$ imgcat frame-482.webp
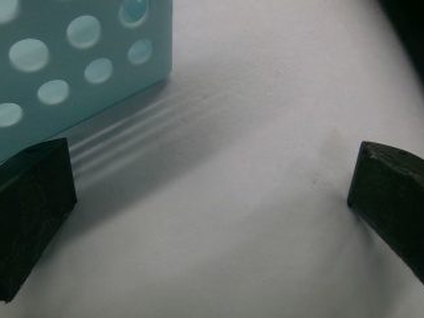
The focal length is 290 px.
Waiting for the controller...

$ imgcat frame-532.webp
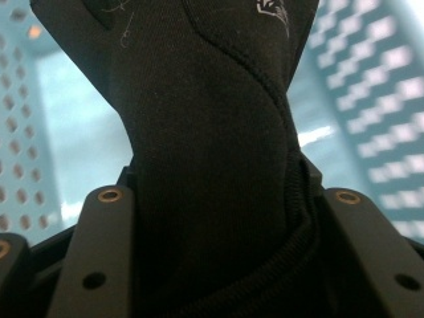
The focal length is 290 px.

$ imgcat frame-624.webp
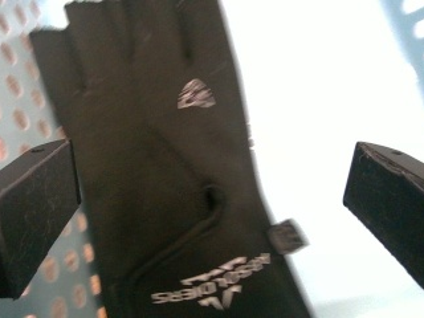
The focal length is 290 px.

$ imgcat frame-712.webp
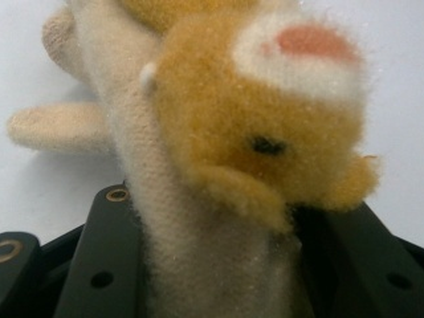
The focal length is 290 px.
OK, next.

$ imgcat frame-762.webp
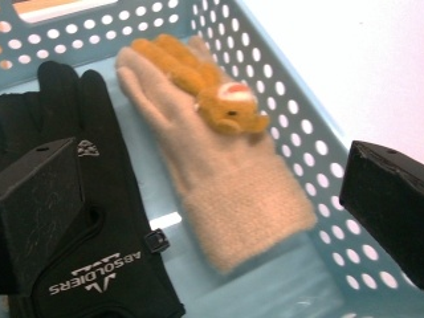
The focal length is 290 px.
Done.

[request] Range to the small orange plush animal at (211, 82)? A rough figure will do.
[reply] 20 centimetres.
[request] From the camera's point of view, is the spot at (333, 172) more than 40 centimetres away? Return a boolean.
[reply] False
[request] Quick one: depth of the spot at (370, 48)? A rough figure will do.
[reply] 31 centimetres.
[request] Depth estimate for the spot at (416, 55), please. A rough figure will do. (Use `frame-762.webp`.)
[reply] 31 centimetres.
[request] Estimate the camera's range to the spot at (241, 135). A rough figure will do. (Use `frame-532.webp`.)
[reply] 7 centimetres.
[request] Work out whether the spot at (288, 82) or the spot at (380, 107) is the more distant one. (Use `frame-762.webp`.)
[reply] The spot at (380, 107).
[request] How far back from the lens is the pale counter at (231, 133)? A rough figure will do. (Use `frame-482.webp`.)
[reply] 11 centimetres.
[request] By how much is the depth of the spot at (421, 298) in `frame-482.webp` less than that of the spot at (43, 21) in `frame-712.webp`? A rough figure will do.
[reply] 5 centimetres.
